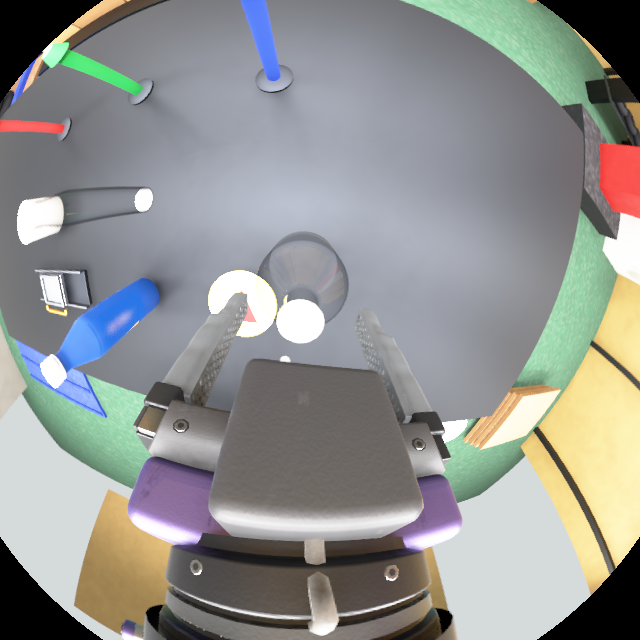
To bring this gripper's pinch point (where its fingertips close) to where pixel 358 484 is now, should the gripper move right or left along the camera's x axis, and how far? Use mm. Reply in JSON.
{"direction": "right", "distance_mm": 18}

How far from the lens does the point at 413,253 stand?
1.002ft

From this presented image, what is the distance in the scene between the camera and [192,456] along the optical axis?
0.143 ft

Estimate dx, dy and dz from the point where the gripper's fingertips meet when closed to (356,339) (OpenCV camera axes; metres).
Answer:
(0.070, 0.038, 0.196)

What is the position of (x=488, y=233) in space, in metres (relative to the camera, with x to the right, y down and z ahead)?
(0.273, -0.140, 0.291)

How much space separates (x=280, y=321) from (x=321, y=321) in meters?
0.027

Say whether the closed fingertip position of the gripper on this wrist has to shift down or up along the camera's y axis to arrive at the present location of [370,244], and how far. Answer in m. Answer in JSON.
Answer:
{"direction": "up", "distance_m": 0.095}

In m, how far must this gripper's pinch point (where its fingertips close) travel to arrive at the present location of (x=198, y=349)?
0.087

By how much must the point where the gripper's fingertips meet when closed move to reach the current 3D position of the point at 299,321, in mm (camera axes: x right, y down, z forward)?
(-1, 8, -14)

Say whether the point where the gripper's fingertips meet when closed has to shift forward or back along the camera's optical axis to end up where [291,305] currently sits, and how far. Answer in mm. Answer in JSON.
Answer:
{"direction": "back", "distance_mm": 20}

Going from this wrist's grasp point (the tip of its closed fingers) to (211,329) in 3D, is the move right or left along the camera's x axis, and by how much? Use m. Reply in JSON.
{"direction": "left", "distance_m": 0.043}

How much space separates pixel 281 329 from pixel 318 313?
1.08 inches

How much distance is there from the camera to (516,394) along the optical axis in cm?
147.0

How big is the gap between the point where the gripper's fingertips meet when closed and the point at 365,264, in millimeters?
175

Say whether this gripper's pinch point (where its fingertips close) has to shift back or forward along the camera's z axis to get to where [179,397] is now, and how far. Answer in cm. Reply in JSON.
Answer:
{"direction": "back", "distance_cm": 10.0}

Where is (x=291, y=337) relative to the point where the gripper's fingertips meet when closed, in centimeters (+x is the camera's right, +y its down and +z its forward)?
(-0.7, 1.9, -0.9)

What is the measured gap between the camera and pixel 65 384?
1.422 m

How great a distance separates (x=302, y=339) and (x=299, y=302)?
0.091ft

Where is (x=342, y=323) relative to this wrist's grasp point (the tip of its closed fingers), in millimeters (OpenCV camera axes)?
(46, 12, 182)

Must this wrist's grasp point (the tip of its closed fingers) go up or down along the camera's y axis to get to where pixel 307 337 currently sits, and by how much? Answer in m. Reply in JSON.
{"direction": "down", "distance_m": 0.019}
